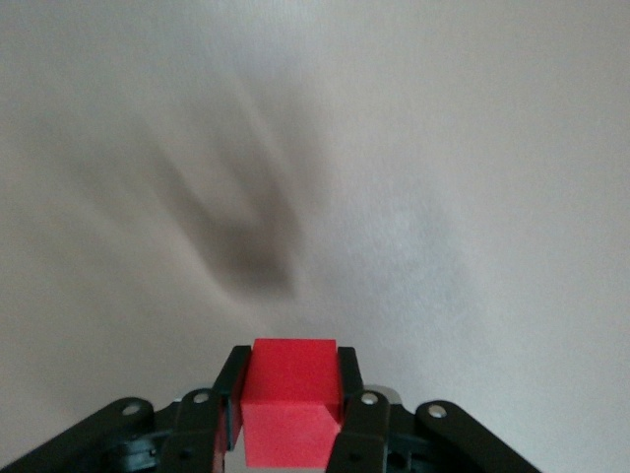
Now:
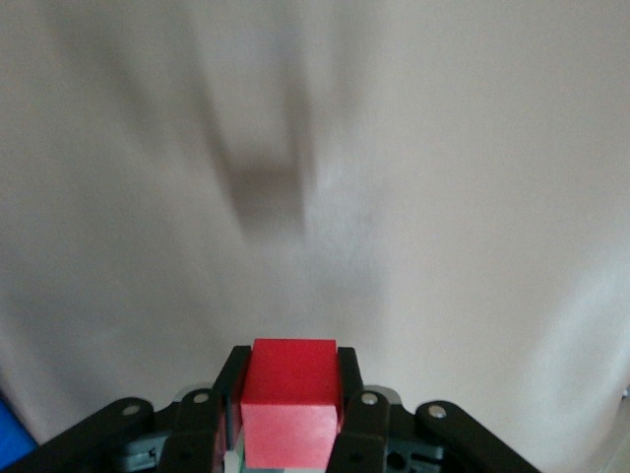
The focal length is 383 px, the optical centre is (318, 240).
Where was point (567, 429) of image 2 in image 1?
out of view
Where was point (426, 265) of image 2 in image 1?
[587, 420]
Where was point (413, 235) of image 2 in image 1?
[567, 402]
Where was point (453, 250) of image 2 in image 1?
[609, 403]
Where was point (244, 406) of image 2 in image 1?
moved
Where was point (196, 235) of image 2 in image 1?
hidden
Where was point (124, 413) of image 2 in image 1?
on the gripper
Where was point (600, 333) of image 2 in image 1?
out of view
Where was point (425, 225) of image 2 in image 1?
[575, 392]
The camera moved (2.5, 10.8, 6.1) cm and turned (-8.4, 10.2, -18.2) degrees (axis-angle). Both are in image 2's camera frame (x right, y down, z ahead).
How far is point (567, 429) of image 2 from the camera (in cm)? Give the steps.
Same point in image 1: out of view, so can't triangulate
Depth ≈ 34.2 cm
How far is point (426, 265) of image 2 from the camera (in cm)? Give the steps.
Same point in image 1: (587, 420)
Lens distortion: small
Corrected for the turn = (587, 420) rotated by (8.4, -10.2, 18.2) degrees = (434, 397)
Shift in y = 397 - 265 = 132 px
Pixels from centre = 397 - 240 = 157 px
Depth = (focal length × move down - pixels from centre × move ahead) / shift = (383 × 10.8 - 157 × 6.1) / 132 = (4136.4 - 957.7) / 132 = 3178.7 / 132 = 24.1 cm
